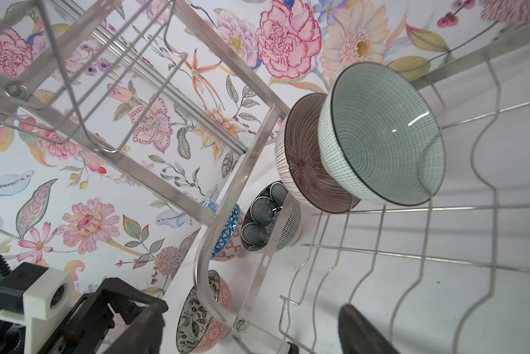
Only counting the approach direction, the pale green bowl at column 377, row 130 is forward of the fingertip plane by 0.160 m.
The arm's lateral step to align the jaws with the pale green bowl at column 377, row 130 is 0.130 m to the right.
In the left-right direction, the floral bowl at column 191, row 333 is displaced from the claw by 0.091 m to the left.
Along the tool axis, the floral bowl at column 191, row 333 sits beyond the tool tip by 0.180 m.
